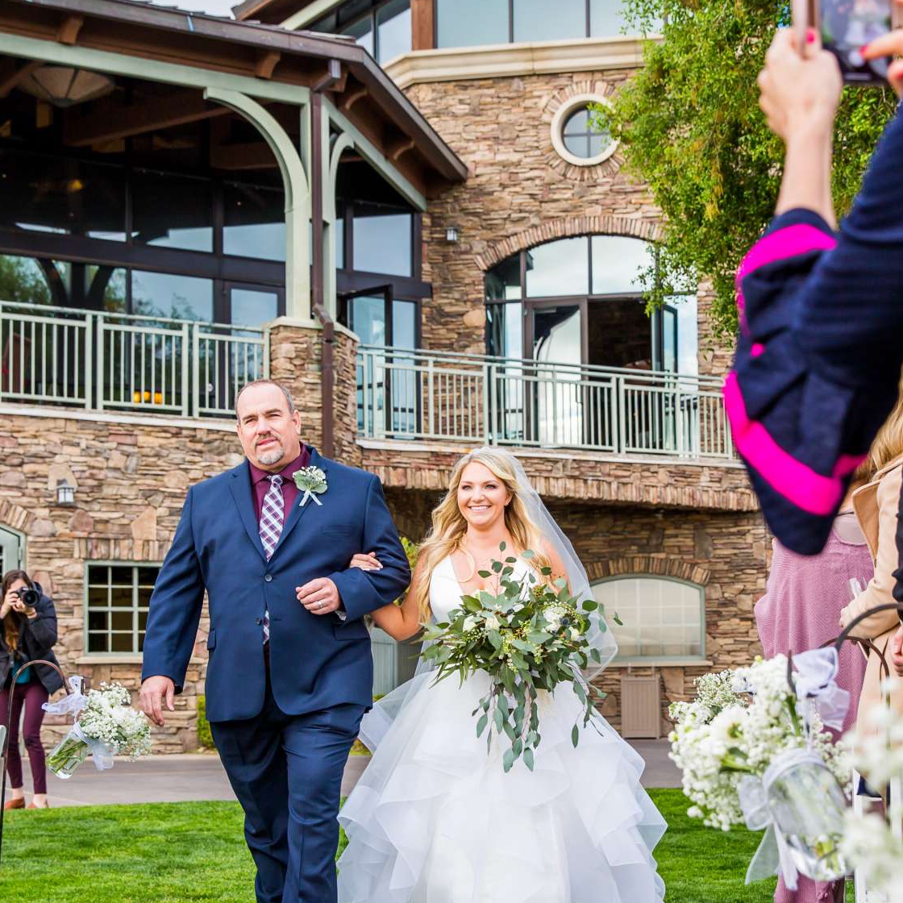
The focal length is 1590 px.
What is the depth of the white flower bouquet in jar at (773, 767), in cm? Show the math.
Endpoints: (794, 654), (794, 888)
True size: about 30.0 cm
Size in the image = 888 - 654 = 234 px
Distance from the camera = focal length * true size / size in the image = 1590 * 30.0 / 234 = 203.8 cm
